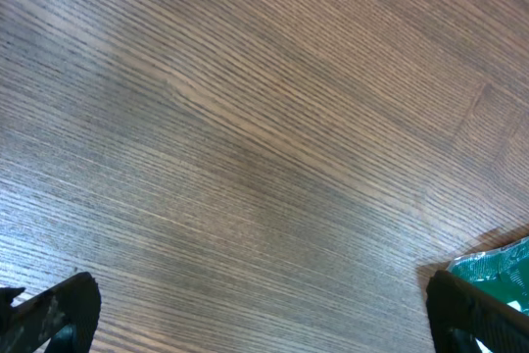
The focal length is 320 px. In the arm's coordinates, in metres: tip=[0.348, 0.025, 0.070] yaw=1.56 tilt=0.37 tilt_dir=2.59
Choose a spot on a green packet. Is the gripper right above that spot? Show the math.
Green packet: at (524, 273)
Spot straight below the gripper: (235, 216)
Error right in the image ≈ 0.200 m
Error up in the image ≈ -0.049 m
Image right, in the arm's axes = (cos(yaw), sin(yaw)) = (cos(1.56), sin(1.56)) = (0.011, 1.000)
Image up, in the arm's axes = (-sin(yaw), cos(yaw)) = (-1.000, 0.011)
Move = error right · image right + error up · image up = 0.200 · (0.011, 1.000) + (-0.049) · (-1.000, 0.011) = (0.051, 0.199) m
New position = tip + move = (0.348, 0.025) + (0.051, 0.199) = (0.399, 0.224) m
Length of the move = √(0.051² + 0.199²) = 0.205 m
Lined up (within 0.02 m)? 0.205 ≥ 0.02, so no
